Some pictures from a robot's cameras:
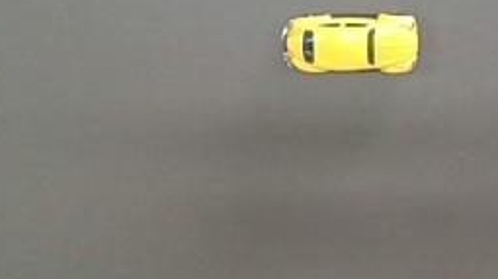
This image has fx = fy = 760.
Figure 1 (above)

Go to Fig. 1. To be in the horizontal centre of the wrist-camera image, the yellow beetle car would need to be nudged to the left.
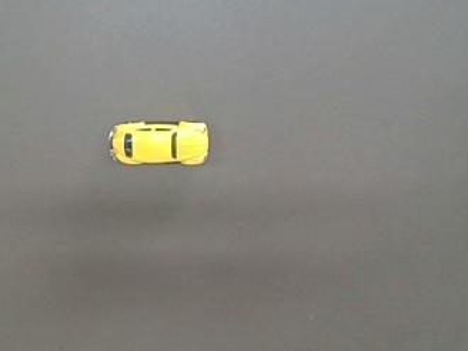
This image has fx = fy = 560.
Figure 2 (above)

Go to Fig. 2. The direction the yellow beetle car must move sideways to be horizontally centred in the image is right.
